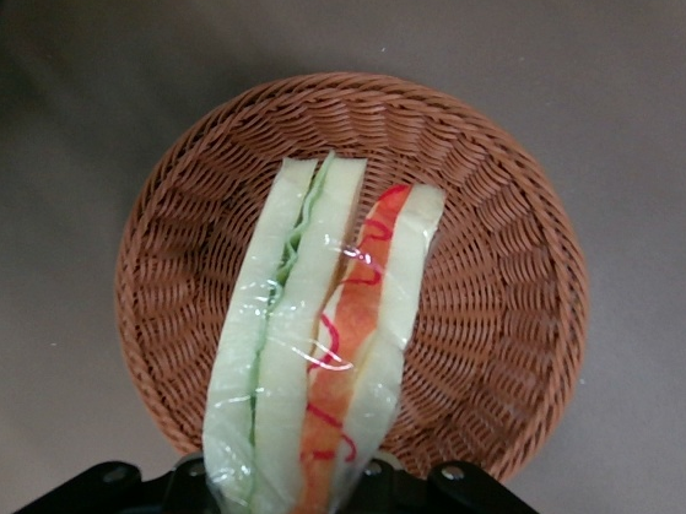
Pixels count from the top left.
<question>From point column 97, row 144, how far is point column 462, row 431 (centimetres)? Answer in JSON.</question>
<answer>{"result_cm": 33.8}</answer>
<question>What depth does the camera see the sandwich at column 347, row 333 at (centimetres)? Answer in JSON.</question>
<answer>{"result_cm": 12.0}</answer>
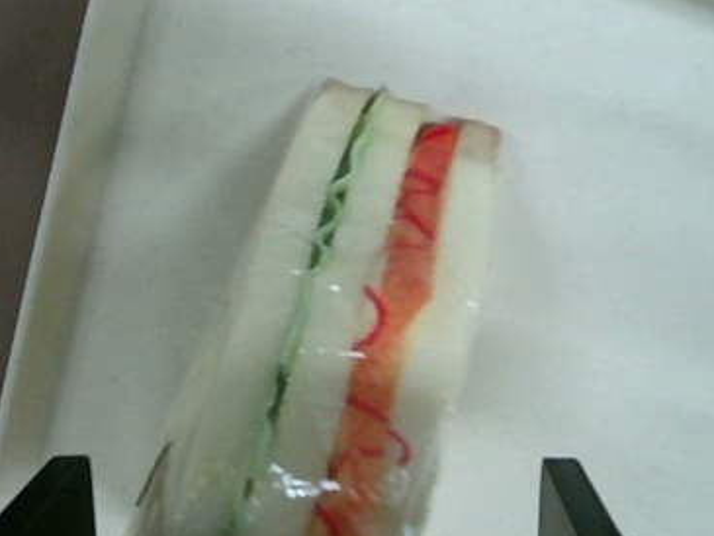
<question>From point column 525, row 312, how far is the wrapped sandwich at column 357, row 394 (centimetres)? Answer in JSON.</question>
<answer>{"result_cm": 8.6}</answer>
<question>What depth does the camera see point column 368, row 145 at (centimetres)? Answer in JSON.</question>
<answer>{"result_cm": 17.3}</answer>
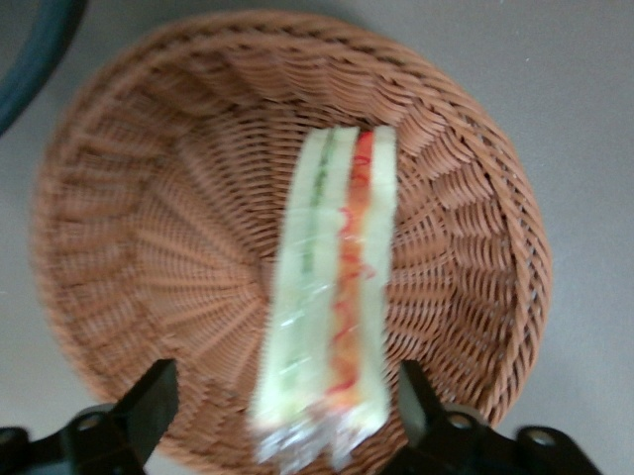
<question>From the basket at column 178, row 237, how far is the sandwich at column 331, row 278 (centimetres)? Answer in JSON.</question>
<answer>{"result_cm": 13.9}</answer>
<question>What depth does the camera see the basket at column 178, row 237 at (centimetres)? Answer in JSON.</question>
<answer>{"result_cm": 25.9}</answer>
